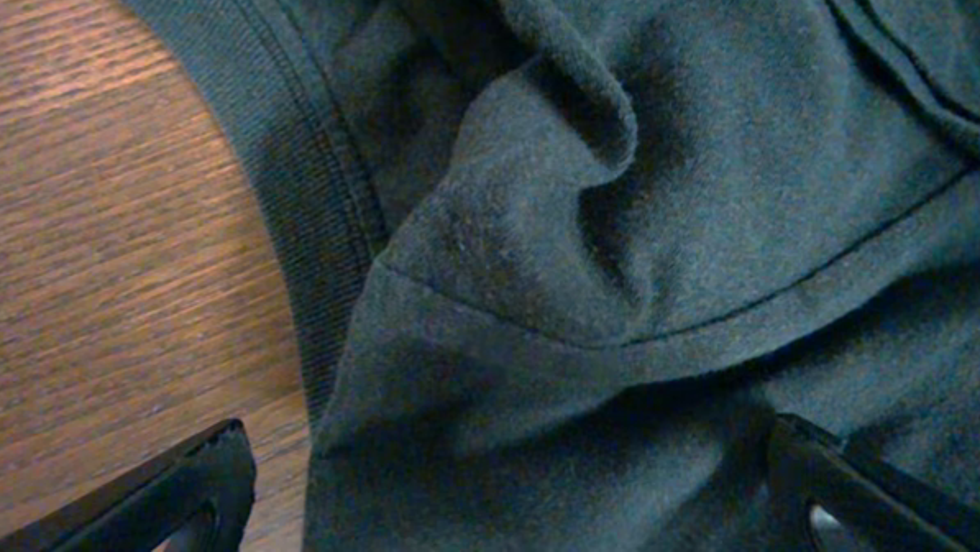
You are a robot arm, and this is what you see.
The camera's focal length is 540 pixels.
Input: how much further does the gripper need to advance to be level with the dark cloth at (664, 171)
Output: It's 26 millimeters.
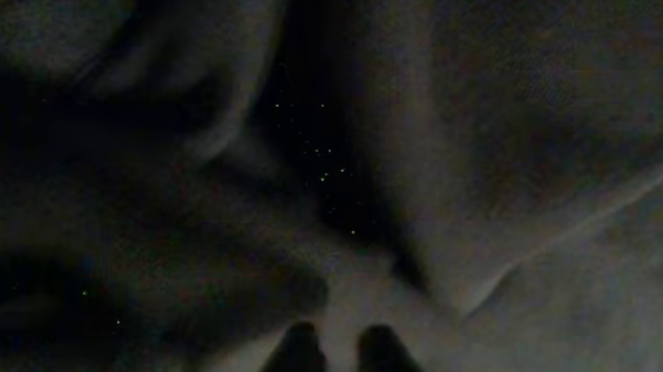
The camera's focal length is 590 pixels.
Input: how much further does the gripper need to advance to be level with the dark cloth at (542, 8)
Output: It's 35 millimeters.
